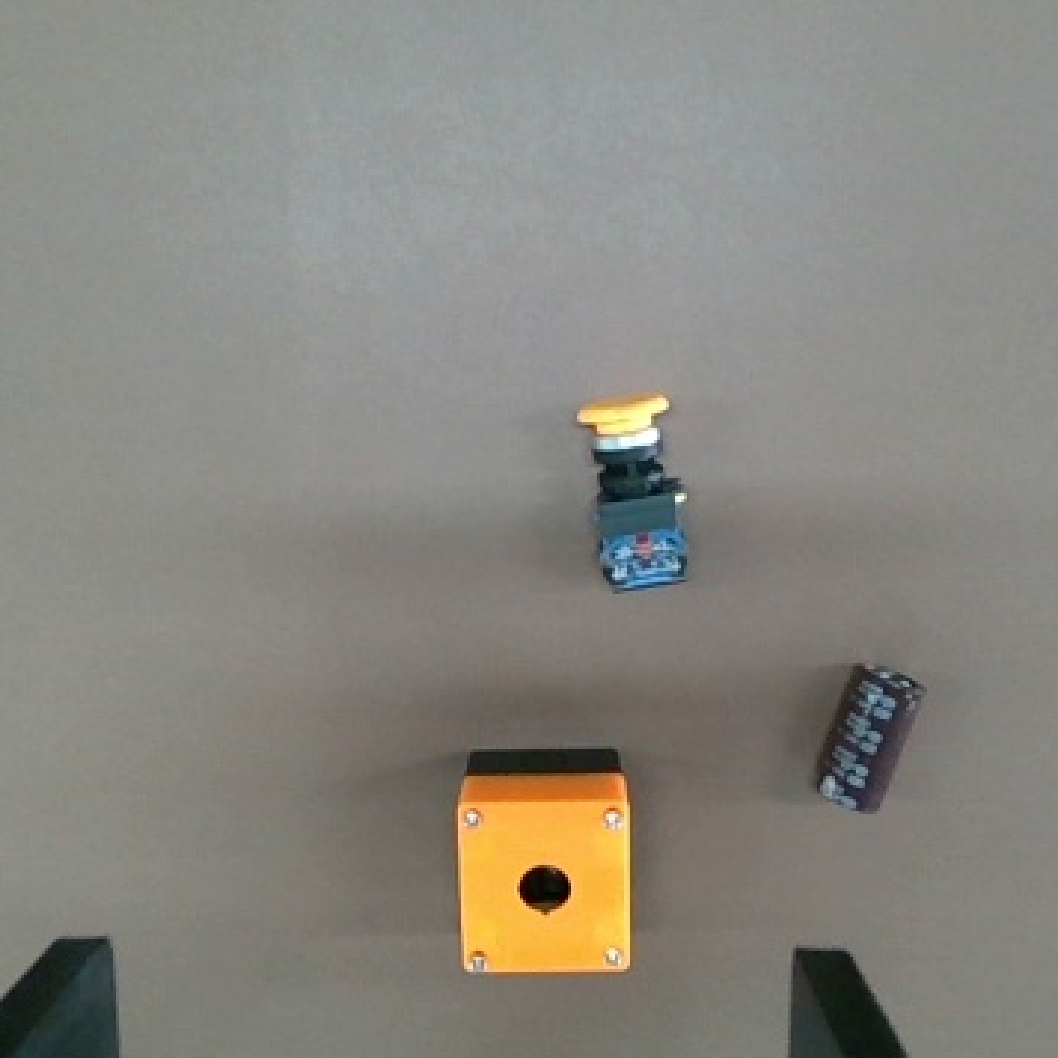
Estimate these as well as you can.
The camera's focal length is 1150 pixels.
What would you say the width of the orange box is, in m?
0.071 metres
